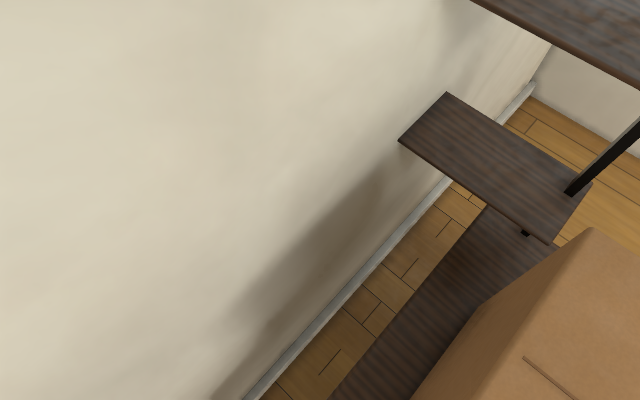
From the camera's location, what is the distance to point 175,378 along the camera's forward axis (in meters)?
0.824

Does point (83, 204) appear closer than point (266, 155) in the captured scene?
Yes

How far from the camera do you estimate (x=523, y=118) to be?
2206mm

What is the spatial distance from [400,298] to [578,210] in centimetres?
95.8

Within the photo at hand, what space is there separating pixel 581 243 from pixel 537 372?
19.4 cm

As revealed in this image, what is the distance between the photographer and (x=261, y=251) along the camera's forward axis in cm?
75.1

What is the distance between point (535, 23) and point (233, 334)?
0.817m

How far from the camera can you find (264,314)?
103.9 cm

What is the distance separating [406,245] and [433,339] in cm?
91.4

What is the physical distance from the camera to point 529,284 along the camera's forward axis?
0.668 metres

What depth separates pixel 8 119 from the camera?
26.4cm

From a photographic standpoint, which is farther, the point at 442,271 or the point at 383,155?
the point at 442,271

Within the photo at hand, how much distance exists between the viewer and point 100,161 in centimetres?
34.2

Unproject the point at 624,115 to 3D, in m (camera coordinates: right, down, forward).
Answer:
(1.444, -0.401, 1.993)

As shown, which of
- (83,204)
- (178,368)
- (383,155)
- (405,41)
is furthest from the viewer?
(383,155)

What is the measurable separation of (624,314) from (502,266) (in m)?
0.534

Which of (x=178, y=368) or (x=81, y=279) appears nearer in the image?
(x=81, y=279)

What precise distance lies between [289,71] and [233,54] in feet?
0.318

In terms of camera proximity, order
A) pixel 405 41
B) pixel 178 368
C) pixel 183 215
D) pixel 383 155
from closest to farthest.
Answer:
pixel 183 215 → pixel 405 41 → pixel 178 368 → pixel 383 155

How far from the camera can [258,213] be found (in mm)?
640

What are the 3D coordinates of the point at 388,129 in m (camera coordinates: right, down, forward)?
(0.143, -0.147, 0.876)

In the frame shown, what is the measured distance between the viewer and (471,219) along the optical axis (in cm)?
193.7

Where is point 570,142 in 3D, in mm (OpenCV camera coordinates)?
(1273, -292, 2135)
